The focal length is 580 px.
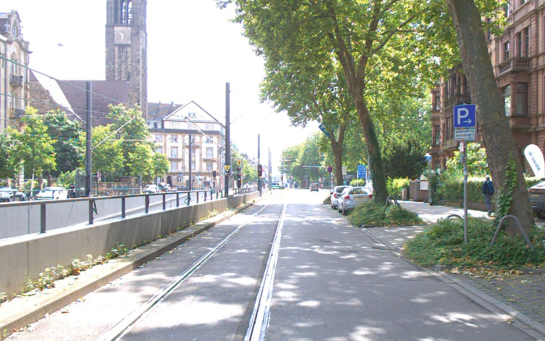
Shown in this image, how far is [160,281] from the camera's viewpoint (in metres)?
9.31

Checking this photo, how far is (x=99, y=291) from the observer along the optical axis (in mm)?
8435

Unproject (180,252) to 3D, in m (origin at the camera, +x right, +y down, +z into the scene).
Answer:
(-2.11, 1.79, 13.30)

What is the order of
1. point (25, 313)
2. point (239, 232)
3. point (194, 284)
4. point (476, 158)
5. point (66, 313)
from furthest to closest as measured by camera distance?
1. point (476, 158)
2. point (239, 232)
3. point (194, 284)
4. point (66, 313)
5. point (25, 313)

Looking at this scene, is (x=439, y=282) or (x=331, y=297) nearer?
(x=331, y=297)

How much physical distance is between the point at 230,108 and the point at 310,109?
20.1 meters

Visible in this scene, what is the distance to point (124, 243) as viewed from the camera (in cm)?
1187

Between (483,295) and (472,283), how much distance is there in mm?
740

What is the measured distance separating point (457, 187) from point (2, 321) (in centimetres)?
3179

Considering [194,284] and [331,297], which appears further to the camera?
[194,284]

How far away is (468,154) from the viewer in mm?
37981

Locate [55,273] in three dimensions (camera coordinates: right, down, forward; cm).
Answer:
(-302, 137, 820)

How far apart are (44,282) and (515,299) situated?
21.0 ft

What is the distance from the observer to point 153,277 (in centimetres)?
984

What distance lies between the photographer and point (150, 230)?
14.0 m

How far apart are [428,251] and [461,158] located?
2825cm

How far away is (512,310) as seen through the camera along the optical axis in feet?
23.4

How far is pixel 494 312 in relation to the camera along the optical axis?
702 centimetres

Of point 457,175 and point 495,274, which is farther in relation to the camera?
point 457,175

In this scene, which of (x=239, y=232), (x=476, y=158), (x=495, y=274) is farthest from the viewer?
(x=476, y=158)

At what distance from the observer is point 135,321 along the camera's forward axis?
6765mm

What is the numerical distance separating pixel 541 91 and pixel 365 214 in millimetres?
19982

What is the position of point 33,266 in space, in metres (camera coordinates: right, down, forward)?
(-3.10, 1.19, 7.63)
